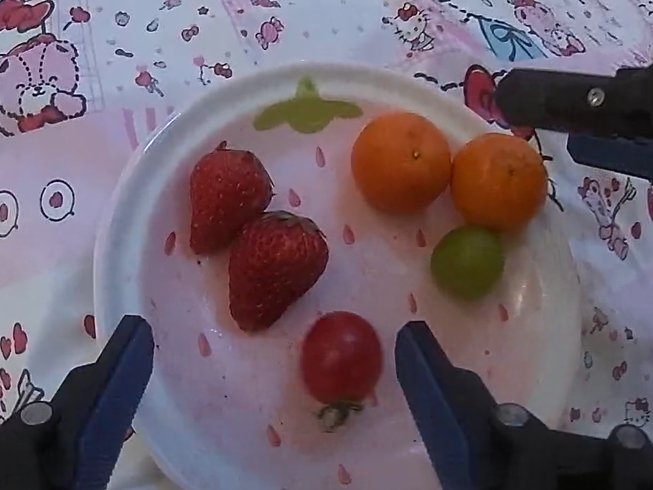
1. If the picture were mirrored top-to-bottom, would the green grape near (468, 260) then sit nearer the bottom edge than the red cherry tomato near (340, 357)?
yes
2. Coming at the red cherry tomato near (340, 357) from the same side as the green grape near (468, 260): is that the left or right in the camera image?
right
3. Is the green grape near (468, 260)'s pixel column index in the image lower than the red cherry tomato near (340, 357)'s?
no
